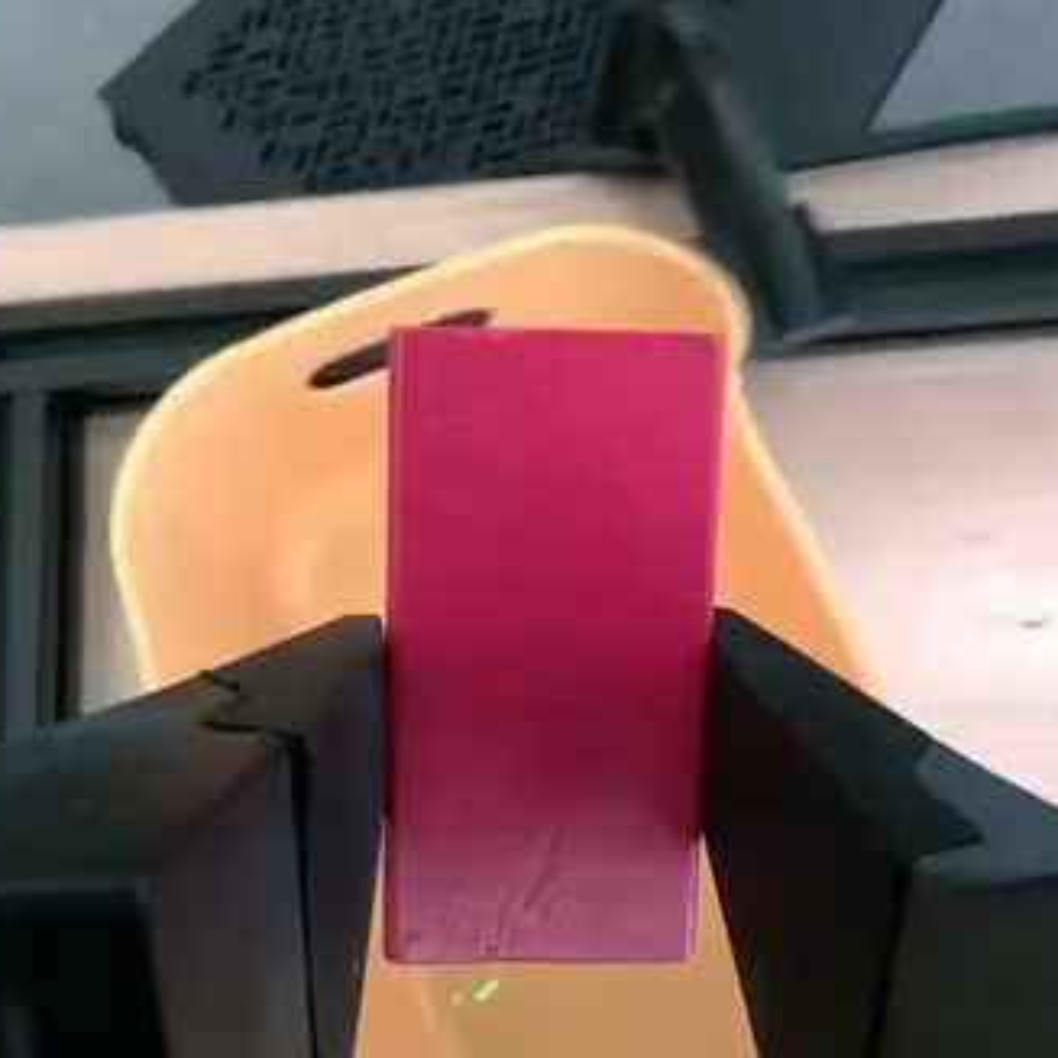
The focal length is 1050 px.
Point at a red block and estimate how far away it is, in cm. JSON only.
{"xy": [554, 422], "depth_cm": 9.7}
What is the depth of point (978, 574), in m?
0.21
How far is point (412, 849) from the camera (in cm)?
9.6
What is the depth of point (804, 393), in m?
0.22
